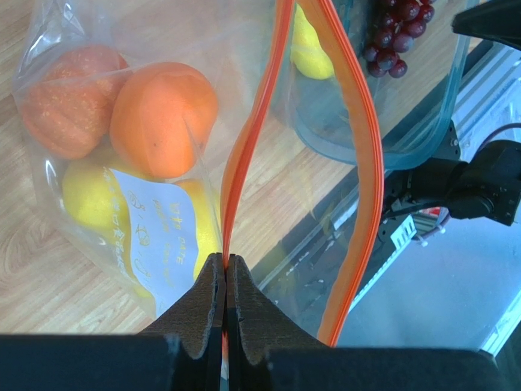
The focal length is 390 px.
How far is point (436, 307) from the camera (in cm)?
65.8
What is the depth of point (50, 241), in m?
0.32
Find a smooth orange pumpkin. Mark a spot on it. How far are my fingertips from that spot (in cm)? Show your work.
Where the fingertips would meet: at (226, 264), depth: about 14.9 cm
Smooth orange pumpkin: at (67, 107), depth: about 24.5 cm
Ahead = object depth - fingertip depth = 24.5 - 14.9 = 9.6 cm
Right of the fingertips: about -10.1 cm
Down from the fingertips: about -8.6 cm
Distance = sqrt(ahead^2 + right^2 + down^2) = sqrt(9.6^2 + (-10.1)^2 + (-8.6)^2) = 16.4 cm
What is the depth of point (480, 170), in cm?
43.3
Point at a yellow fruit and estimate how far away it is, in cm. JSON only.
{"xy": [309, 58], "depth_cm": 37.3}
